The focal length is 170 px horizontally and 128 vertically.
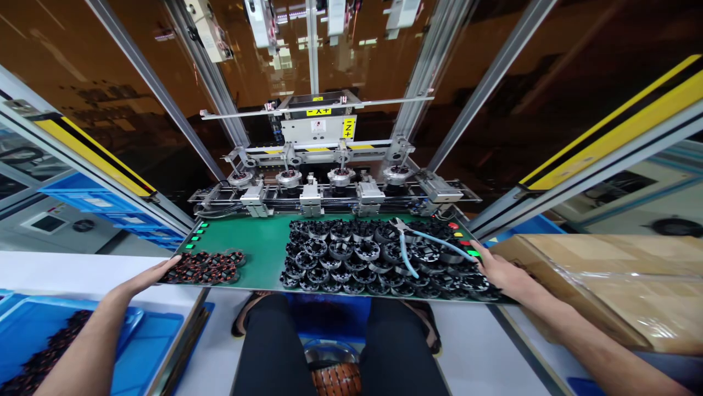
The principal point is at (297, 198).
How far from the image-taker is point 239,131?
1.16 metres

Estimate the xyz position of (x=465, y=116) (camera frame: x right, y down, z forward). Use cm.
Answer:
(60.8, -39.3, 62.9)

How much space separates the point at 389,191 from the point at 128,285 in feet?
2.67

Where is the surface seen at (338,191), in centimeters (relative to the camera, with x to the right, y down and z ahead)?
(15.4, -3.4, 65.4)

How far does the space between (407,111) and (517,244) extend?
37.72 inches

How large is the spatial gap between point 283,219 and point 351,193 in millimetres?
305

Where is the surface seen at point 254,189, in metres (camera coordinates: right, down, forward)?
(-0.139, -0.037, 0.562)

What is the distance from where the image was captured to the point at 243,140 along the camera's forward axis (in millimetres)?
1230

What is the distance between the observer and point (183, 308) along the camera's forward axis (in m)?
0.51

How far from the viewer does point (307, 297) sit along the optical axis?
3.461ft

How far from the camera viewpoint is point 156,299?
21.50 inches

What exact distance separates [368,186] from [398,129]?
84.7 cm

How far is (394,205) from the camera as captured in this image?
59.1 cm

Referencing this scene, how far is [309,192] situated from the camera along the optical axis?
0.52 meters

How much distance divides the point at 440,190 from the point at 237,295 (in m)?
1.21

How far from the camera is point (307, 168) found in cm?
82.3

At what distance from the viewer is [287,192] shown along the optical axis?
0.68 meters

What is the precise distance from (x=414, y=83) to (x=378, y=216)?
37.39 inches
